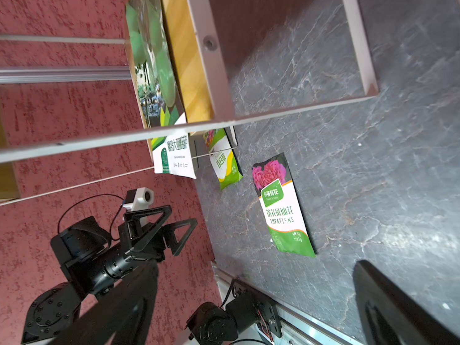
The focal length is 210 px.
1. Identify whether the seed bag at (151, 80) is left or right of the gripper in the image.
left
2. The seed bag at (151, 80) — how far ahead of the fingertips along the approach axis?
146 mm
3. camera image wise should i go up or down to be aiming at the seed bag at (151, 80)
up
